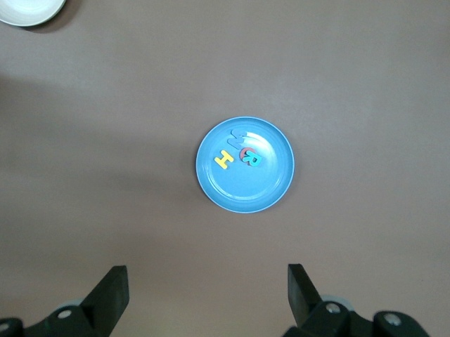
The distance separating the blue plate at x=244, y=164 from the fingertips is 410 mm.
